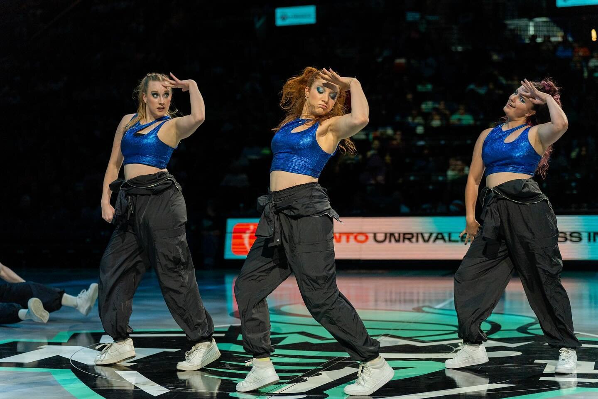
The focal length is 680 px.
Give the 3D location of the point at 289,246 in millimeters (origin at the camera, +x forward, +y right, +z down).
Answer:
(3613, -52, 248)

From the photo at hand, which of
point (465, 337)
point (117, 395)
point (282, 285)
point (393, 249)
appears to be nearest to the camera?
point (117, 395)

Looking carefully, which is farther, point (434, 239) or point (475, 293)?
point (434, 239)

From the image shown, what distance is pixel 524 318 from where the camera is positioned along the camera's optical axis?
5953 millimetres

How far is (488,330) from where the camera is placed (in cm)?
543

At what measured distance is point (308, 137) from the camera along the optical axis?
3.64m

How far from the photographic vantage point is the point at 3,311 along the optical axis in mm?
5707

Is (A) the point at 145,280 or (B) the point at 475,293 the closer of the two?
(B) the point at 475,293

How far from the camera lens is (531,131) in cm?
412

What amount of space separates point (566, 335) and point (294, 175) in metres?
1.88

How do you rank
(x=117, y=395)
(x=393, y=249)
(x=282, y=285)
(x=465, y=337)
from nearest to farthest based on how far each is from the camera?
(x=117, y=395) → (x=465, y=337) → (x=282, y=285) → (x=393, y=249)

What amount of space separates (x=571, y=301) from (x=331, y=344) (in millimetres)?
3436

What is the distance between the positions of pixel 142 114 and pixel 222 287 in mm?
4602

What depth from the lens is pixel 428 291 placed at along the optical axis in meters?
8.12

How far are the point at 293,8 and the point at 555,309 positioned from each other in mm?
13396

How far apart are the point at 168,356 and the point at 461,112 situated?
33.2ft

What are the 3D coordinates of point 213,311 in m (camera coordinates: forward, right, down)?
(6.68, -0.84, 1.10)

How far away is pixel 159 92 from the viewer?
14.5 ft

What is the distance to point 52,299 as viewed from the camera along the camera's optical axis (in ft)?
19.5

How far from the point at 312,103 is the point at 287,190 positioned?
51 centimetres

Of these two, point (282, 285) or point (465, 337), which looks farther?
point (282, 285)

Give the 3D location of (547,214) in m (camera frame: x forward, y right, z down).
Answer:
(4.01, 1.47, 0.09)

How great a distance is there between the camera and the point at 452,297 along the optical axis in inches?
300
